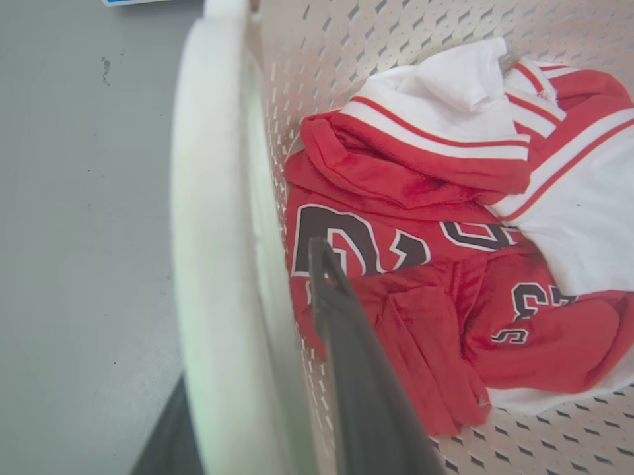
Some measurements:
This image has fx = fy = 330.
- Roughly how far is point (560, 353) from point (467, 147) in the actual scene in cm? Use a full sentence.
- Point (560, 353) and point (467, 147) are 15.3 cm apart.
- Range to point (415, 313) in cm? Use a full sentence.
- Point (415, 313) appears at a camera distance of 22.9 cm.
- Camera distance of point (326, 142) in cm? Use a full sentence.
- The distance between the lens and point (326, 142) is 21.4 cm.
- How far does point (497, 254) lie from the point of view of this shot in cm? Use a full sentence.
- From the lens, point (497, 254) is about 23.9 cm away.
